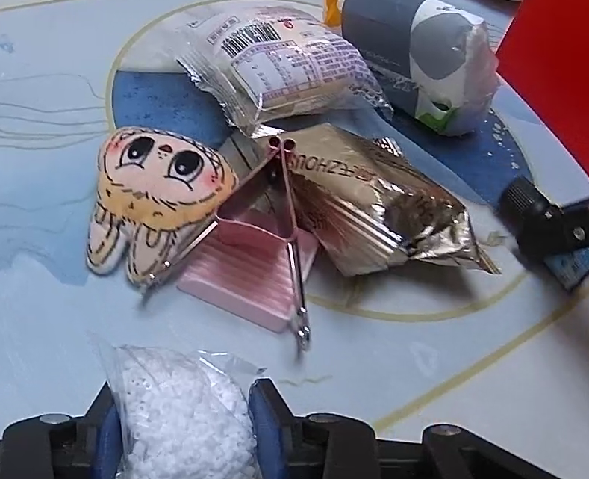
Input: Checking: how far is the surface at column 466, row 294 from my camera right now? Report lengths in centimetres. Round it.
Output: 24 cm
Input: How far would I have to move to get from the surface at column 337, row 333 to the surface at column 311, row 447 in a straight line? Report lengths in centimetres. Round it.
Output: 11 cm
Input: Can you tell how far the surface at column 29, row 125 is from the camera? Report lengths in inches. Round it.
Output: 9 in
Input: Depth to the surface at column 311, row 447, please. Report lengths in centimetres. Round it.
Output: 10 cm
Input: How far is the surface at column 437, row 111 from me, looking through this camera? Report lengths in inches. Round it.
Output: 11 in
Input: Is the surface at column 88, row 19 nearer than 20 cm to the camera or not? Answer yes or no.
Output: no
